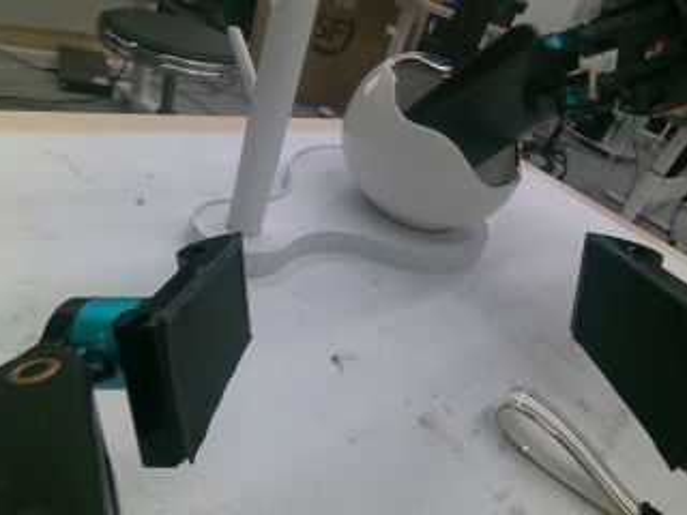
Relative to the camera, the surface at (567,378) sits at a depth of 0.270m.
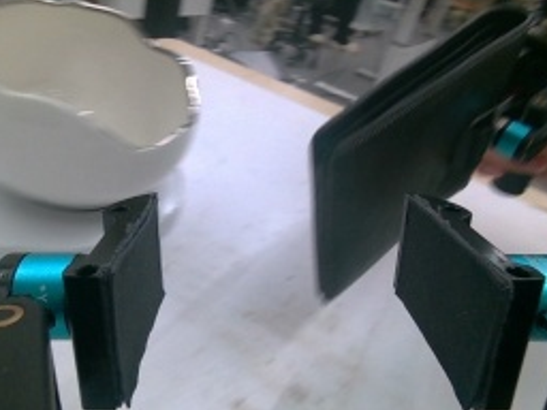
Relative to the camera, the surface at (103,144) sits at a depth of 0.217m.
